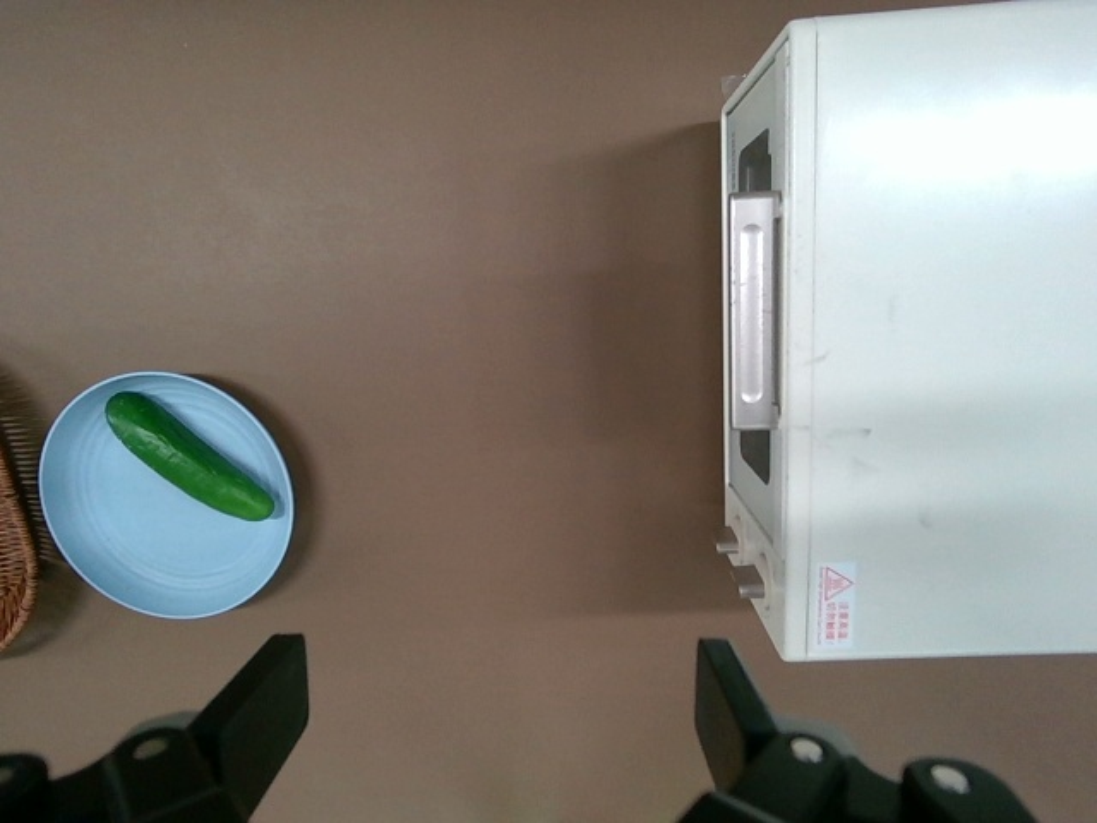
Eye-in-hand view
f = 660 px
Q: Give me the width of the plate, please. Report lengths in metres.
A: Close to 0.228 metres.
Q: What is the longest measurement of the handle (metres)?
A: I'd guess 0.134 metres.
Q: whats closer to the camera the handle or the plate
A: I'd say the handle.
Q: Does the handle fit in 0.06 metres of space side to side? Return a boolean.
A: true
